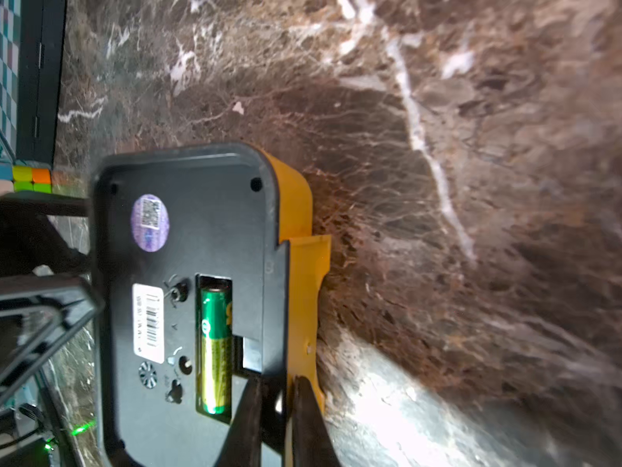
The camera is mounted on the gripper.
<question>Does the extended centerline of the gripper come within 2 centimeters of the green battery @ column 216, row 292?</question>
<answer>Nope</answer>
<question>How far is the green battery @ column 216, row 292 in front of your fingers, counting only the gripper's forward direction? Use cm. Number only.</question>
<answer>2.0</answer>
